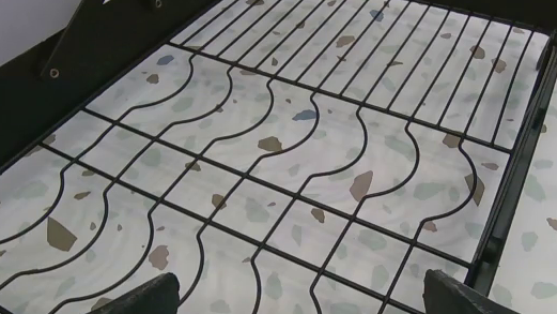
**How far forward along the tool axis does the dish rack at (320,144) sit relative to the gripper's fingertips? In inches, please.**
About 6.0 inches along the axis.

